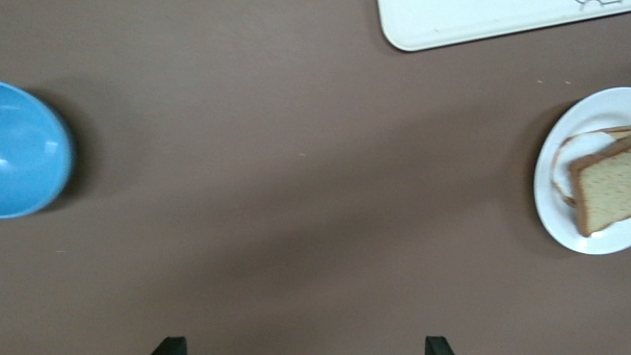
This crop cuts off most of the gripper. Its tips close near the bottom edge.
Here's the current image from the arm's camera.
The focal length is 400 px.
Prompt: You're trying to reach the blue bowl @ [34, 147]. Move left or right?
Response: Left

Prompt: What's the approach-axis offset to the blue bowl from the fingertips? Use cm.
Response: 27.2 cm

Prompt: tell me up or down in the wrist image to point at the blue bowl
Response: Up

